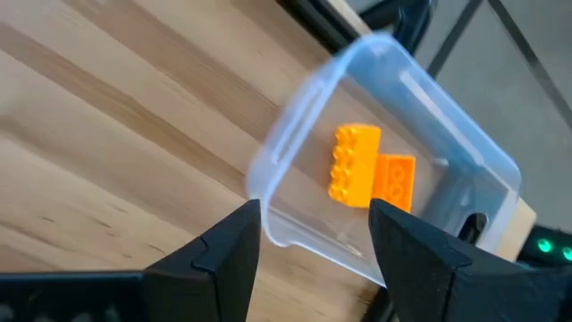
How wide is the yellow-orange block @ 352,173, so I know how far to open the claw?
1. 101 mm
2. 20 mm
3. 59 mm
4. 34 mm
4
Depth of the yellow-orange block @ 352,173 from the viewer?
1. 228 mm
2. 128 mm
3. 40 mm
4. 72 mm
1
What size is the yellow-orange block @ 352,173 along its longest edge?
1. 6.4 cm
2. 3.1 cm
1
